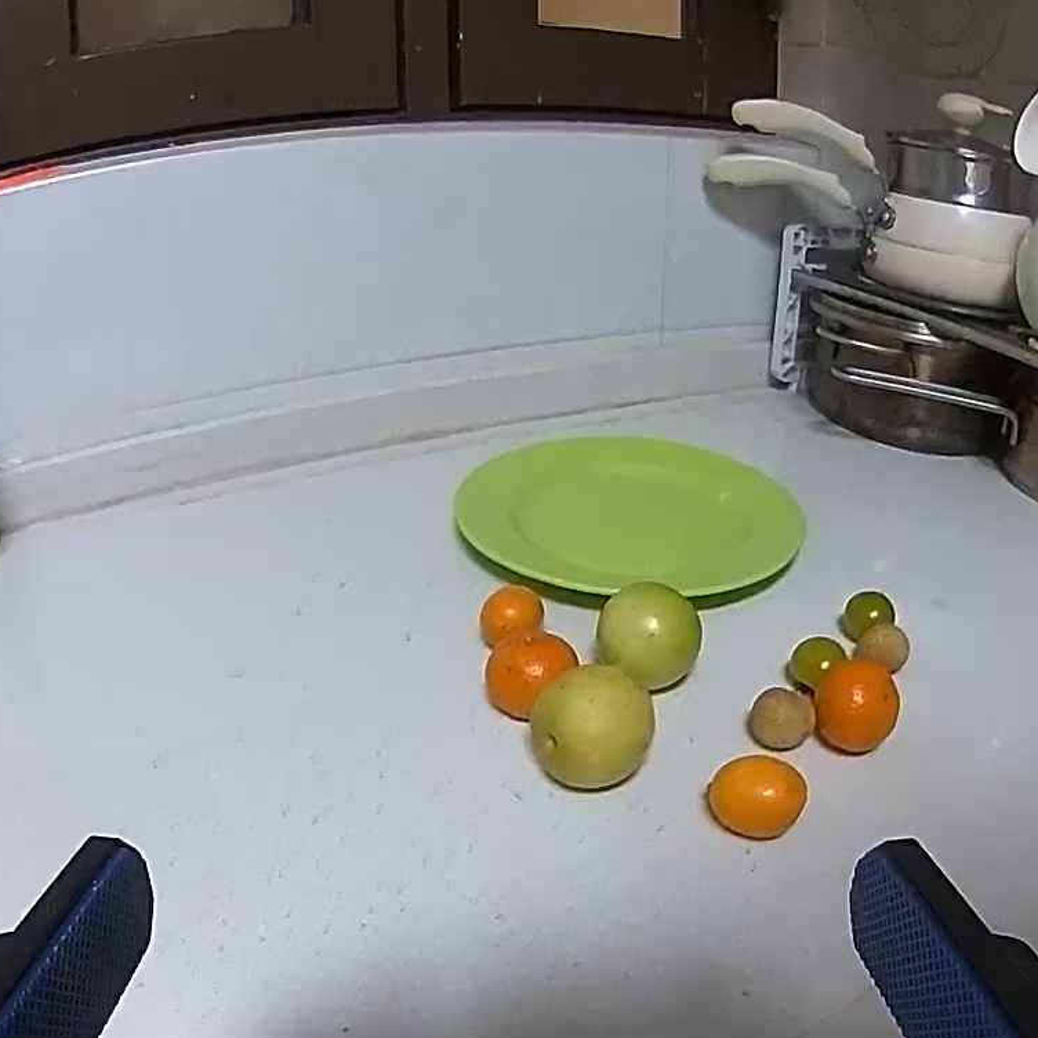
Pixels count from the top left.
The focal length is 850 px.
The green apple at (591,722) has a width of 4.9 cm.
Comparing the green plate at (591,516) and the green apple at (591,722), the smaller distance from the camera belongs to the green apple.
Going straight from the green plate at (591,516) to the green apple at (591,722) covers 24.5 cm.
